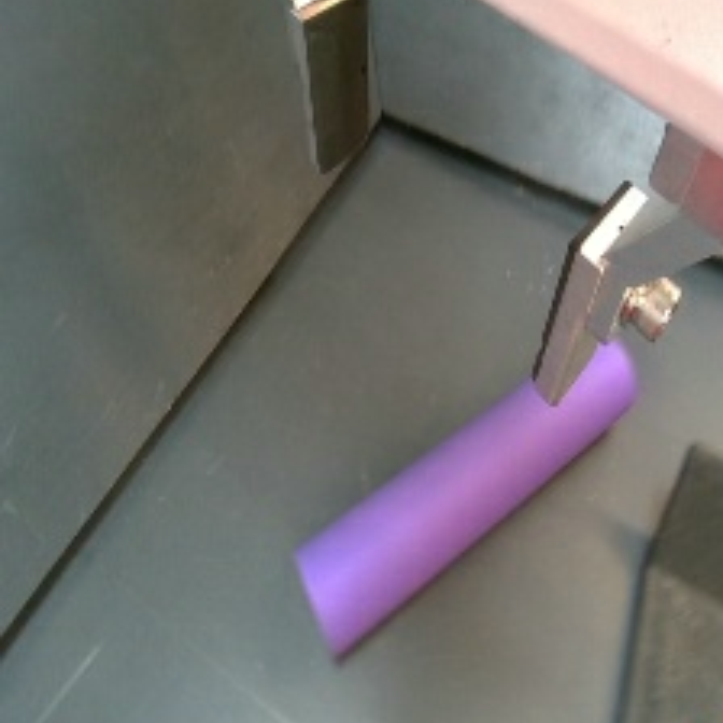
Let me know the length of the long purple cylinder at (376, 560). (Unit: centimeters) Around 14.9 cm
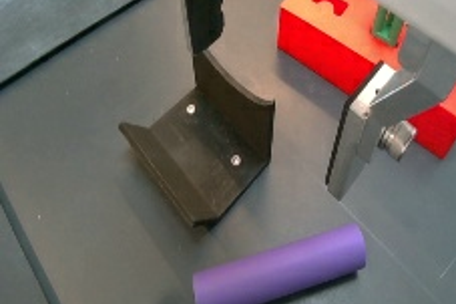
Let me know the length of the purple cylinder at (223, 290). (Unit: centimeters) Around 14.9 cm
